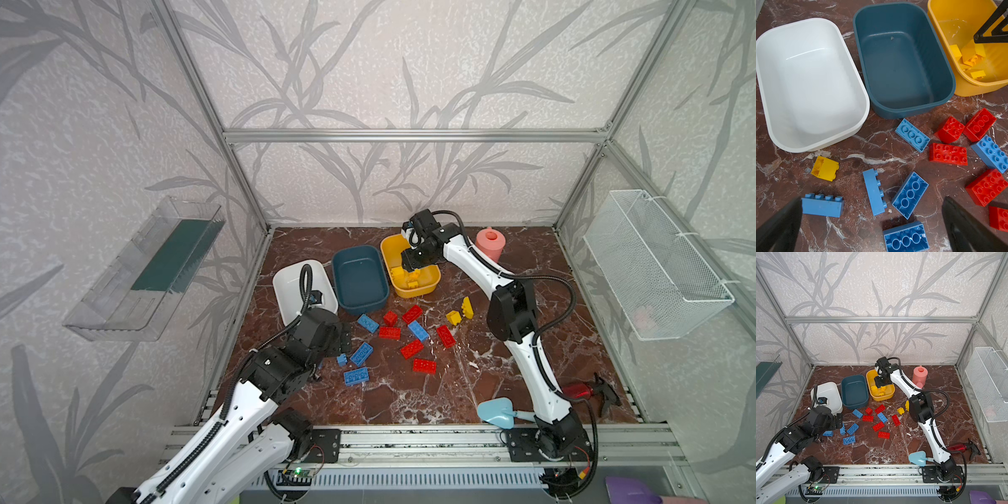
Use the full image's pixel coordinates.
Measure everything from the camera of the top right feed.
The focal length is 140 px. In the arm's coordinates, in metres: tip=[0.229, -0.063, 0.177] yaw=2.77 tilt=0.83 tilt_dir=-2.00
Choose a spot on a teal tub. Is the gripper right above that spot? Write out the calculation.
Teal tub: pixel (900, 65)
Going straight down, the gripper lands at: (864, 192)
Error right in the image ~ 0.081 m
Error up in the image ~ 0.259 m
Image right, in the arm's axes = (cos(yaw), sin(yaw)) = (cos(2.77), sin(2.77)) = (-0.932, 0.363)
Image up, in the arm's axes = (-sin(yaw), cos(yaw)) = (-0.363, -0.932)
Move = error right * image right + error up * image up = 0.081 * (-0.932, 0.363) + 0.259 * (-0.363, -0.932) = (-0.170, -0.212) m
Goal = tip + move = (0.229, -0.063) + (-0.170, -0.212) = (0.059, -0.275) m
Length of the move = sqrt((-0.170)**2 + (-0.212)**2) = 0.272 m
Lined up (within 0.02 m)? 0.272 >= 0.02, so no
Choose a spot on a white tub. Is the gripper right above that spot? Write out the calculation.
White tub: pixel (810, 87)
Going straight down, the gripper lands at: (864, 192)
Error right in the image ~ -0.121 m
Error up in the image ~ 0.200 m
Image right, in the arm's axes = (cos(yaw), sin(yaw)) = (cos(2.77), sin(2.77)) = (-0.932, 0.363)
Image up, in the arm's axes = (-sin(yaw), cos(yaw)) = (-0.363, -0.932)
Move = error right * image right + error up * image up = -0.121 * (-0.932, 0.363) + 0.200 * (-0.363, -0.932) = (0.040, -0.230) m
Goal = tip + move = (0.229, -0.063) + (0.040, -0.230) = (0.269, -0.293) m
Length of the move = sqrt(0.040**2 + (-0.230)**2) = 0.233 m
Lined up (within 0.02 m)? 0.233 >= 0.02, so no
